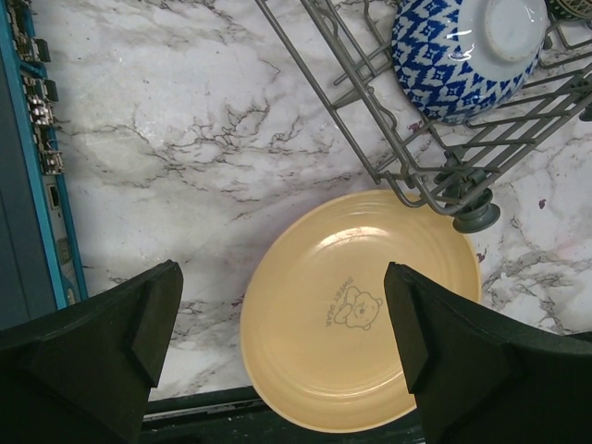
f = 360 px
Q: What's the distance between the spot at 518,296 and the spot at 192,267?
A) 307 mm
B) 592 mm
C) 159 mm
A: A) 307 mm
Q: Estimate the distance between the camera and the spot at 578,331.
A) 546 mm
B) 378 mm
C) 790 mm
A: B) 378 mm
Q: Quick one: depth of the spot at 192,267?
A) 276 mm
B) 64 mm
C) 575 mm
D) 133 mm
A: A) 276 mm
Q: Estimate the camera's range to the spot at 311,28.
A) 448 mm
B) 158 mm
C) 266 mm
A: C) 266 mm
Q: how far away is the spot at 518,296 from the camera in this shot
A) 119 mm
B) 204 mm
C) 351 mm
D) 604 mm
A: C) 351 mm
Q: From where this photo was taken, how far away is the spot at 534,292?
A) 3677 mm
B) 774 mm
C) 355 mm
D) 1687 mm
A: C) 355 mm
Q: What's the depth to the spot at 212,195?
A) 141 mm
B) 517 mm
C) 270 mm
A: C) 270 mm
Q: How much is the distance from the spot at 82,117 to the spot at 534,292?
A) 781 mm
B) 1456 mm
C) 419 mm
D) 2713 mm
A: C) 419 mm
